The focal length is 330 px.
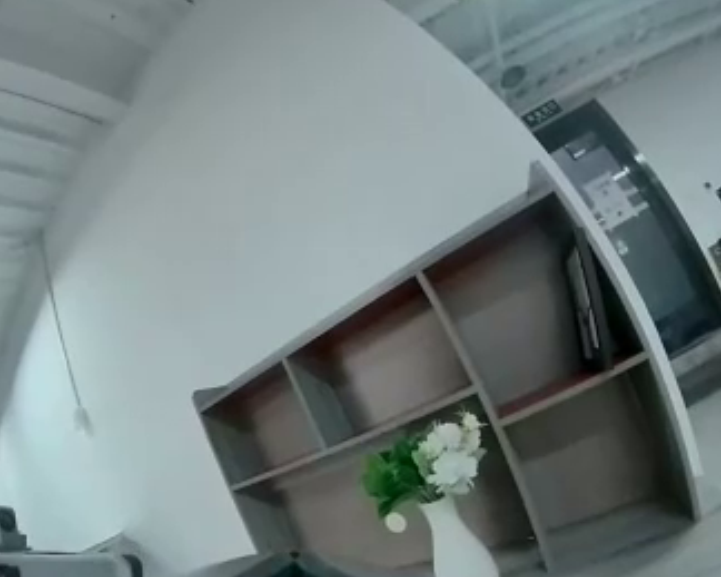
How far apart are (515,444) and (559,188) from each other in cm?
45.0

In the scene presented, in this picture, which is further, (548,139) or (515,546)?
(548,139)

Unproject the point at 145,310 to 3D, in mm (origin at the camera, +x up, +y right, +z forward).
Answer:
(-43, -755, 1061)

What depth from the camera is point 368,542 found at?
650 mm

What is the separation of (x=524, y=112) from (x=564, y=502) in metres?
2.948

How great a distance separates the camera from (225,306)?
35.86 inches

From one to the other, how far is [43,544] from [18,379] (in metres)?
1.453

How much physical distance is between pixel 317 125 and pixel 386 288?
1.726ft

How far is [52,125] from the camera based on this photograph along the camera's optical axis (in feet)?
4.085

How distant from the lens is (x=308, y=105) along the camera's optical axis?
89.6cm

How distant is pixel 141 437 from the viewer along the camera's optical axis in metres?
1.005

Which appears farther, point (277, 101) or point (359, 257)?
point (277, 101)

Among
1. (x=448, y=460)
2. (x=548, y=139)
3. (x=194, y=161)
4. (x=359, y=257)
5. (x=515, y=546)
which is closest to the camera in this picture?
(x=448, y=460)

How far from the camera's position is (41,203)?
1.484 m

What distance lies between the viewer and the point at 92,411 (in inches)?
45.90

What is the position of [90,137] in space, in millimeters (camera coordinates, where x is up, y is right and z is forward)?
(884, -1322, 1436)

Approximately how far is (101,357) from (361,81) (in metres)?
1.383

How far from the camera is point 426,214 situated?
2.405 ft

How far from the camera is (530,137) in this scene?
676 mm

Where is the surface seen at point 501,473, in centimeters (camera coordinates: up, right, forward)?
(-33.8, 28.9, 57.4)

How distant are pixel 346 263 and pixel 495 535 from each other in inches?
26.33

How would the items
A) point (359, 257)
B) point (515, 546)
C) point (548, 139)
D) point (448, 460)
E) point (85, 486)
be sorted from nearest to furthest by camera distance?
point (448, 460), point (515, 546), point (359, 257), point (85, 486), point (548, 139)

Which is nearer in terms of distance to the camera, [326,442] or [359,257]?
[326,442]
